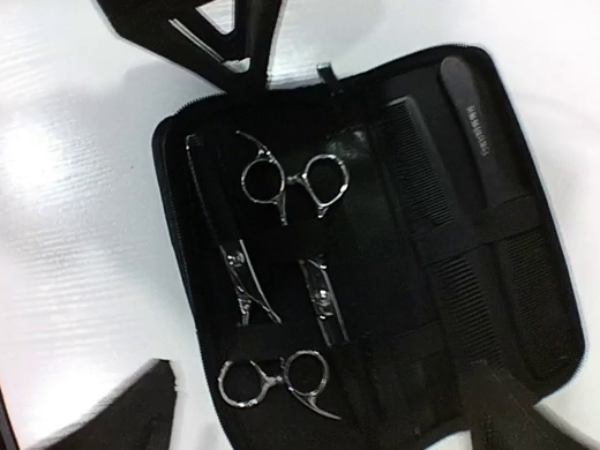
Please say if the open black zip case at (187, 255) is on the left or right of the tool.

left

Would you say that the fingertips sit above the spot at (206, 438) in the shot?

yes

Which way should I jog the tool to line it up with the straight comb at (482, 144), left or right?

right

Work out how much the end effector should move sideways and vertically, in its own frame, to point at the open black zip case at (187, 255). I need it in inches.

2.7 in left, then 1.0 in down

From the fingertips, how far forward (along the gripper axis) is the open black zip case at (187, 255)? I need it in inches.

3.6 in

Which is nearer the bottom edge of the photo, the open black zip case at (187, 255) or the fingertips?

the fingertips

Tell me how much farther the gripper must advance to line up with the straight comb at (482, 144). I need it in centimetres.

14.3 cm

